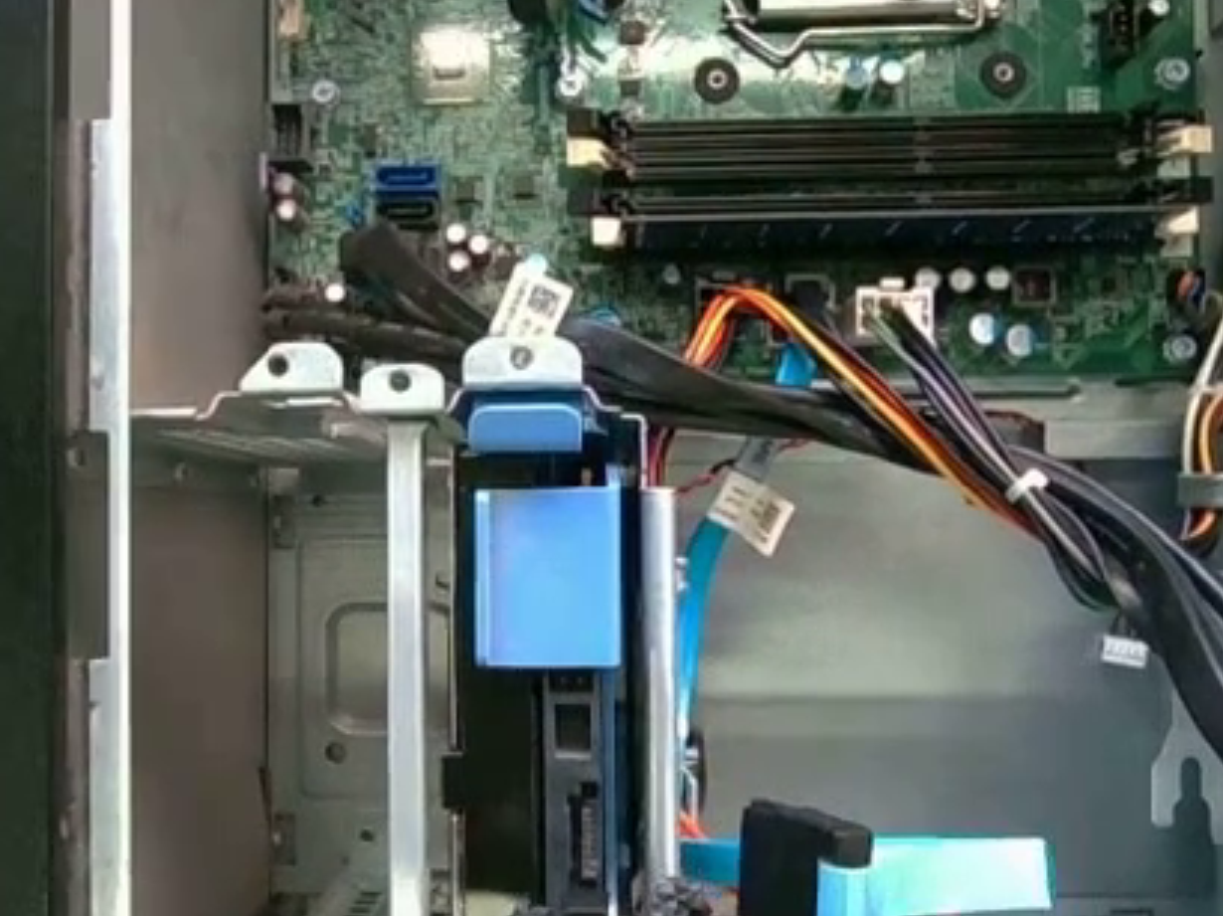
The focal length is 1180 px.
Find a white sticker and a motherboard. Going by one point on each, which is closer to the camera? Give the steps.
White sticker: pixel (747, 508), depth ≈ 27.5 cm
Motherboard: pixel (839, 40), depth ≈ 31.2 cm
Compare the depths: 27.5 < 31.2
Closer: white sticker
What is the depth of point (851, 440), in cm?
25.6
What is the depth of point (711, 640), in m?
0.33
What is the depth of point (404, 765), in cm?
17.6
